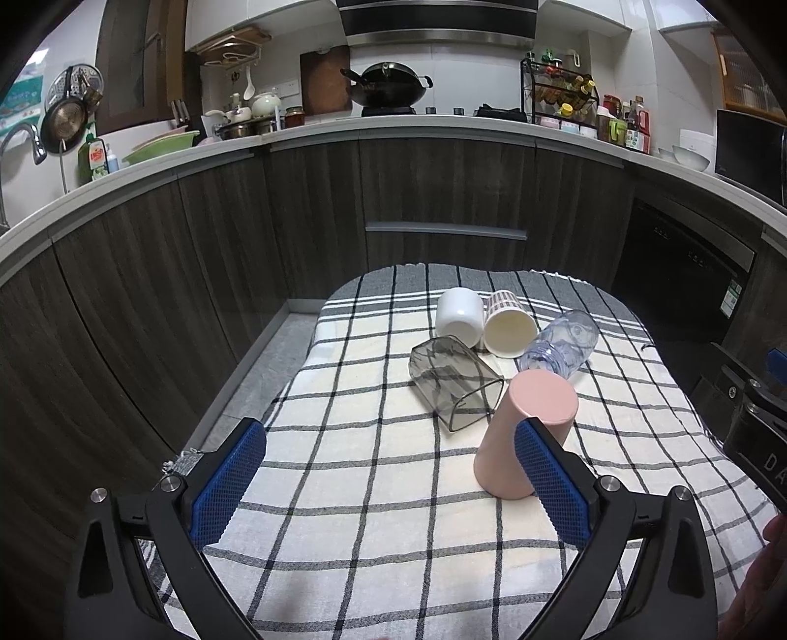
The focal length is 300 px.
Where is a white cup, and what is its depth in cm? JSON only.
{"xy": [460, 315], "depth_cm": 37.2}
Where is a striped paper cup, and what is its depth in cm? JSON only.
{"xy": [509, 323], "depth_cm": 36.5}
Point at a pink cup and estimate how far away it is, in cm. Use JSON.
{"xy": [505, 450], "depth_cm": 20.8}
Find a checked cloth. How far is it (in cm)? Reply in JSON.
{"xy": [369, 493], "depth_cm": 24.4}
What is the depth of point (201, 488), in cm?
6.2
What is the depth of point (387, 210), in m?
1.016
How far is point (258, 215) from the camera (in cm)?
99.7
